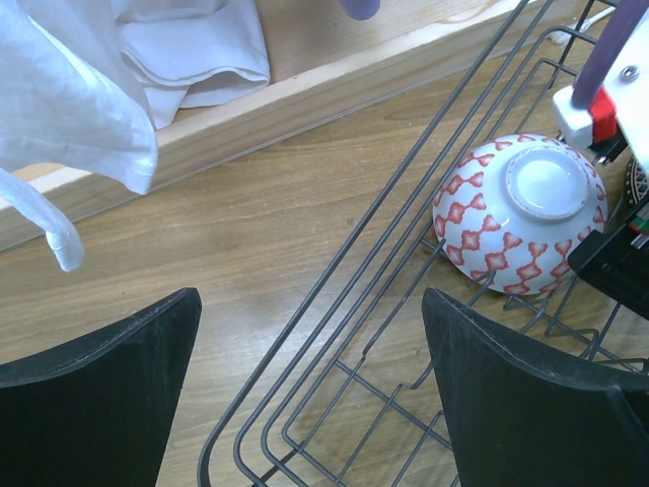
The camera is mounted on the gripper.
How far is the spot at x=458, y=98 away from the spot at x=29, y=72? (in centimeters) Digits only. 31.3
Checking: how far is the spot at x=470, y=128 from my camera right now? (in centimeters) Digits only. 34.3
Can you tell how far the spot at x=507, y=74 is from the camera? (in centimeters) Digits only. 35.5
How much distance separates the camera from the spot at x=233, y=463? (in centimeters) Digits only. 28.3
